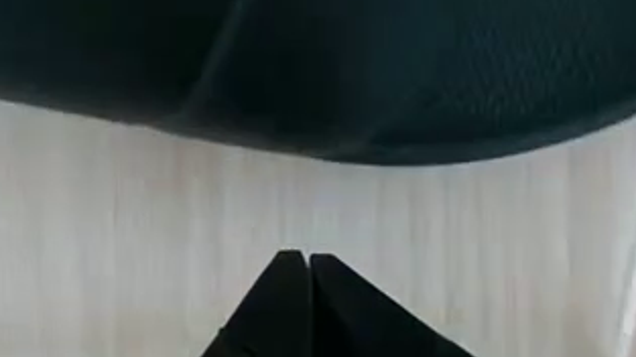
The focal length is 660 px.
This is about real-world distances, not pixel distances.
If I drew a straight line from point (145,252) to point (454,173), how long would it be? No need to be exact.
14 centimeters
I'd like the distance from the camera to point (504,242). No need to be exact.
31 centimeters
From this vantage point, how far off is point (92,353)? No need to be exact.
30 centimeters
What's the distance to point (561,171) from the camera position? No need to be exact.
30 centimeters
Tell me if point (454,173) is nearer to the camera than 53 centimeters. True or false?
true
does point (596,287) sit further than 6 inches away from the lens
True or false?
true
